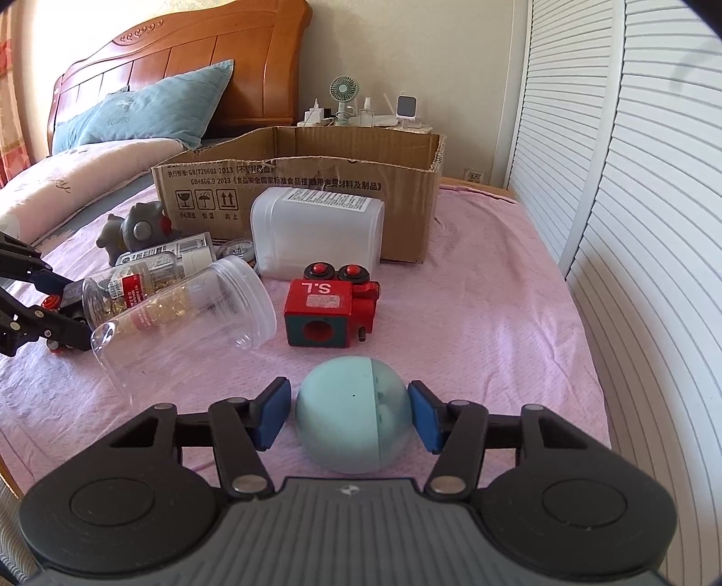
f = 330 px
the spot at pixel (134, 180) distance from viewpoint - 757 mm
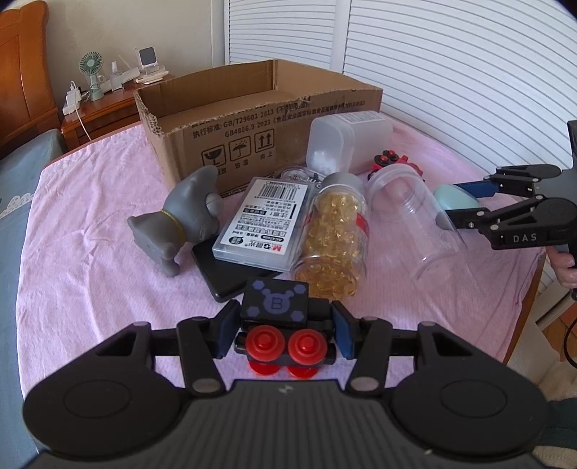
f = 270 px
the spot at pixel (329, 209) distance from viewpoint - 187 mm
